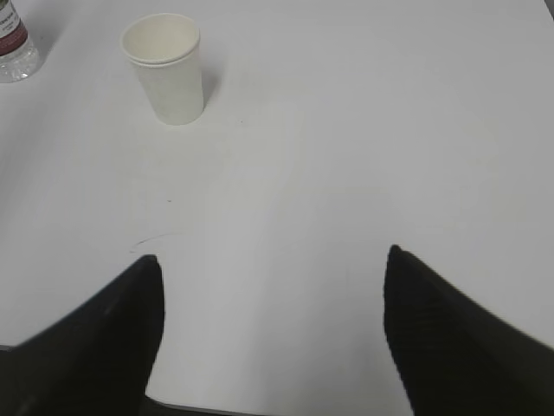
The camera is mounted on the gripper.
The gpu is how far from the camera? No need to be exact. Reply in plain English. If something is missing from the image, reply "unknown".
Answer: unknown
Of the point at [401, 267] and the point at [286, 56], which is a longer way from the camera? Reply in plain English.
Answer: Of the point at [401, 267] and the point at [286, 56], the one with the larger depth is the point at [286, 56].
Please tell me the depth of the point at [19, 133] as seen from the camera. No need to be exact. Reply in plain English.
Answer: The camera sees the point at [19, 133] at a depth of 442 mm.
